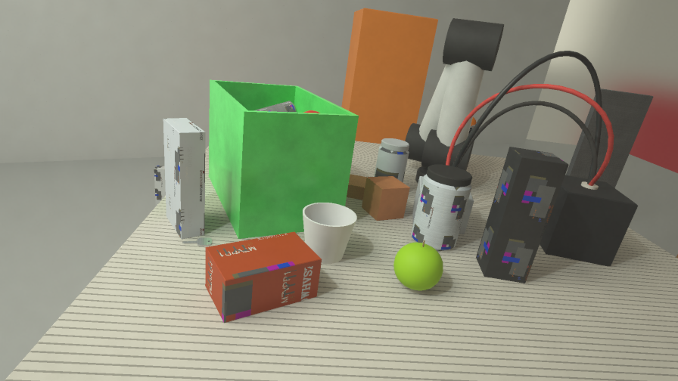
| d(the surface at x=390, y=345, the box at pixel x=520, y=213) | 30.3 centimetres |
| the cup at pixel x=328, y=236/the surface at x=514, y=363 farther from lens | The cup at pixel x=328, y=236 |
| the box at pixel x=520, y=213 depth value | 62.2 centimetres |
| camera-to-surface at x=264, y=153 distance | 63.6 centimetres |
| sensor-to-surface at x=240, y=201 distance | 65.1 centimetres |
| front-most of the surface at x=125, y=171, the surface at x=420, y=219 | The surface at x=420, y=219 |
